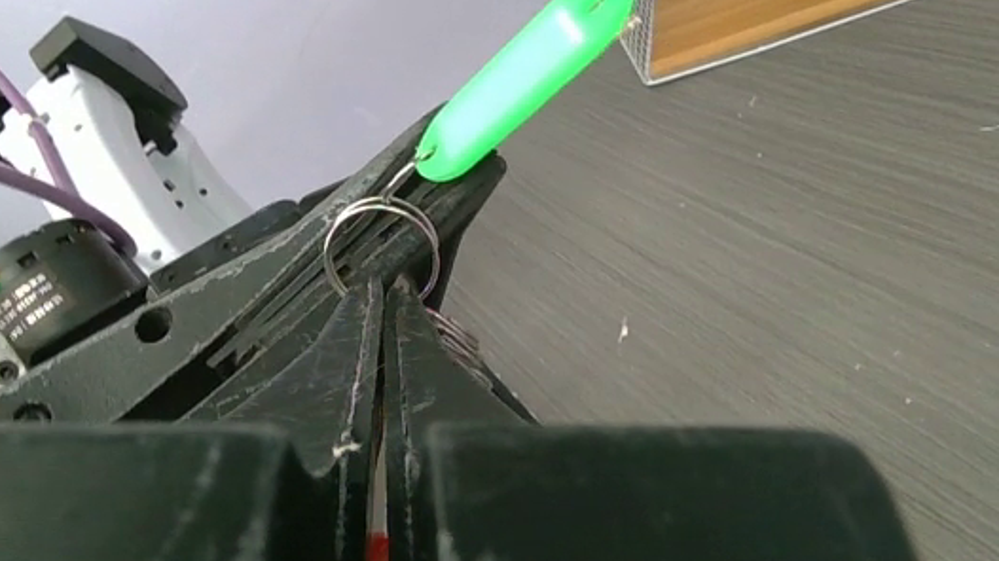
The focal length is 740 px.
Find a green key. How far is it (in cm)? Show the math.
Location: (588, 14)
Opposite edges: (500, 51), (547, 101)
Size in the image = sqrt((547 - 500)^2 + (101 - 51)^2) = 69 px
Physical size ≈ 1.2 cm
Depth = focal length * physical size / size in the image = 740 * 1.2 / 69 = 12.9 cm
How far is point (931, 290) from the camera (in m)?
0.461
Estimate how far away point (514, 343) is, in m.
0.649
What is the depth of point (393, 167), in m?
0.150
